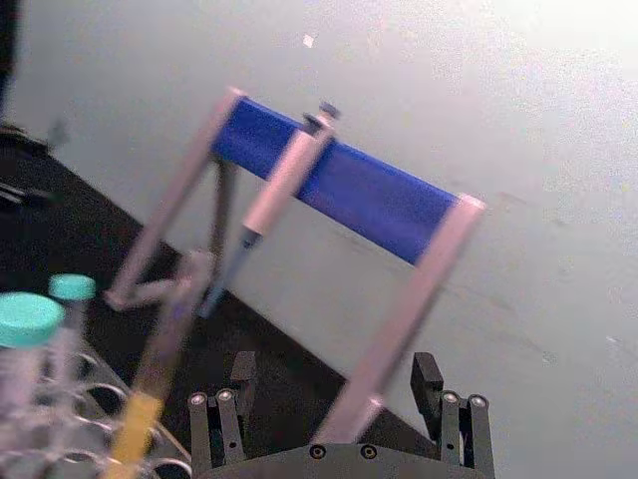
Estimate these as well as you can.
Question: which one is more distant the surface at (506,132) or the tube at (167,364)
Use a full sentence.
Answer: Between the surface at (506,132) and the tube at (167,364), the one lying at greater depth is the surface at (506,132).

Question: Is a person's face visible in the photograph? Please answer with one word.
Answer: No

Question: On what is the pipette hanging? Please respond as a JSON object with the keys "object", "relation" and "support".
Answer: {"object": "pipette", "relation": "on", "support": "stand with a blue crossbar"}

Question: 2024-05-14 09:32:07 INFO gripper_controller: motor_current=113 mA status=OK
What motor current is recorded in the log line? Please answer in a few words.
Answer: 113 mA

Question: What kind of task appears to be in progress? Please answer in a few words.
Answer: Robotic handling of laboratory equipment

